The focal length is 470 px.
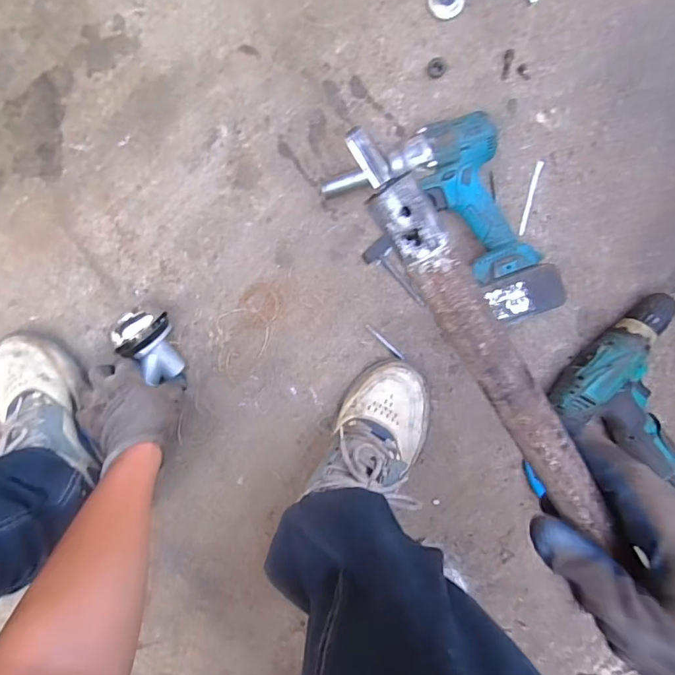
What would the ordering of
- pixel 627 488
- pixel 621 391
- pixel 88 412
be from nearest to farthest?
pixel 627 488
pixel 88 412
pixel 621 391

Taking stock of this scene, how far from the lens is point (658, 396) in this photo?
24.02 inches

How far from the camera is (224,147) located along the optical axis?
581mm

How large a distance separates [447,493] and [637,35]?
2.007ft

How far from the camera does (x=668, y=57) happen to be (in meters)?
0.61

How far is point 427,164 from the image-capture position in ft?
1.77

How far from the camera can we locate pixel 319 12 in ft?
1.90

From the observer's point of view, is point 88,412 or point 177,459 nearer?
point 88,412

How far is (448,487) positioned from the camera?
605mm

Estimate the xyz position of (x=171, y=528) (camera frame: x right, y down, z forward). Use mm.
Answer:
(-219, 251, 601)

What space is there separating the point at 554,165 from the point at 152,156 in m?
0.49

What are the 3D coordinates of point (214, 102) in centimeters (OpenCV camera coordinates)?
(-15.1, -28.6, 57.5)

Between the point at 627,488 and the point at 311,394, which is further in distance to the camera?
the point at 311,394

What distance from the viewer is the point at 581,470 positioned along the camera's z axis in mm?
258

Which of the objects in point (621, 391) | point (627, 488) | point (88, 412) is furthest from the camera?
point (621, 391)

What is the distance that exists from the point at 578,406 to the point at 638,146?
1.087 feet

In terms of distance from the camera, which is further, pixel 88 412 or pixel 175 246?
pixel 175 246

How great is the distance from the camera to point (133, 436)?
18.55 inches

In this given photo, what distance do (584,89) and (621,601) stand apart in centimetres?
59.5

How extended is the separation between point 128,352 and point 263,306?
169 mm

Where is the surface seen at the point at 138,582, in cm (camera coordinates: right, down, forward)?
(-15.9, 19.7, 36.4)

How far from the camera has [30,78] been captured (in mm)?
546

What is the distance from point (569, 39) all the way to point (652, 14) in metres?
0.10
